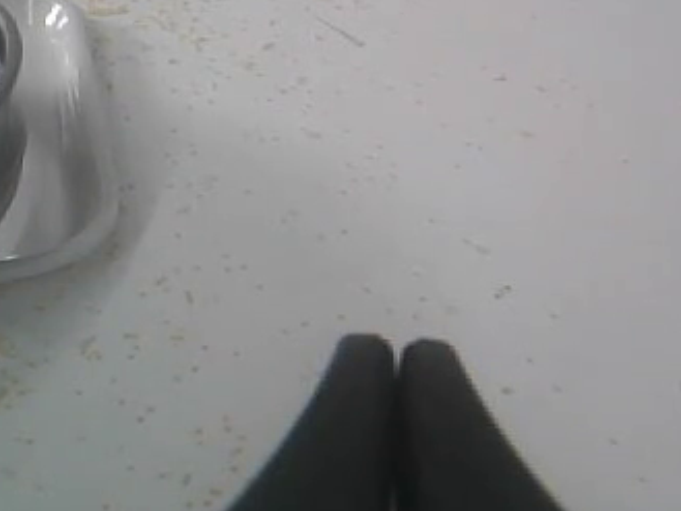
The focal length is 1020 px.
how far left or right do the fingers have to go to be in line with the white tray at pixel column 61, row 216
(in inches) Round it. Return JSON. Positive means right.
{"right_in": -5}

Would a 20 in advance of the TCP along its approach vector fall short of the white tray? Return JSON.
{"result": false}

